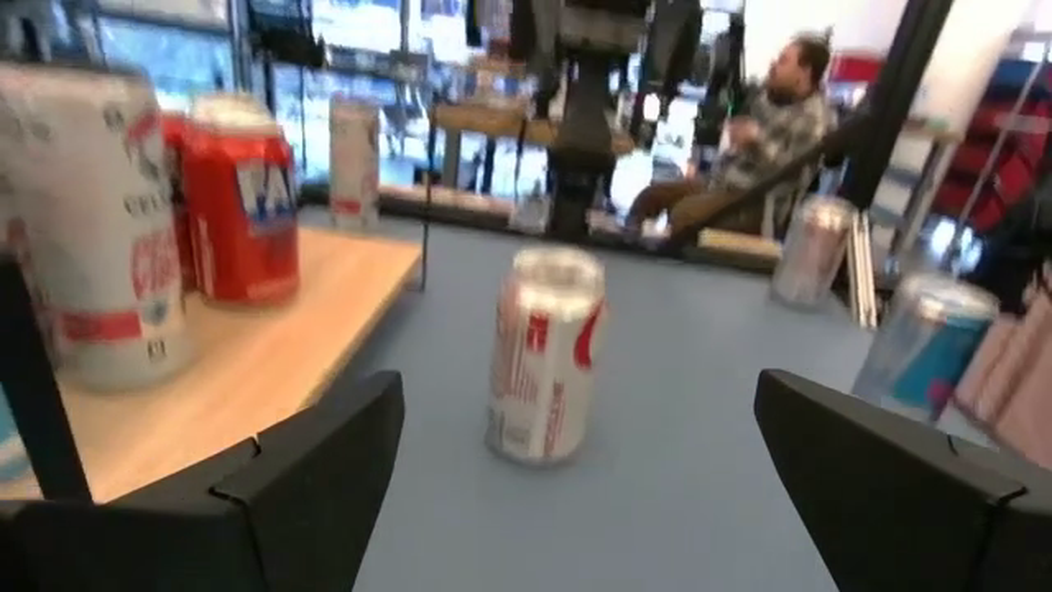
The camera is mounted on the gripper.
The true length of the silver can at (824, 219), not its pixel size, is 13.5 cm.
The estimated length of the Coke can at (549, 305) is 14.0 cm.
The camera is separated from the silver can at (824, 219) by 62.0 cm.
The true width of the Coke can at (549, 305) is 5.9 cm.
For the silver can at (824, 219), the width is 7.0 cm.
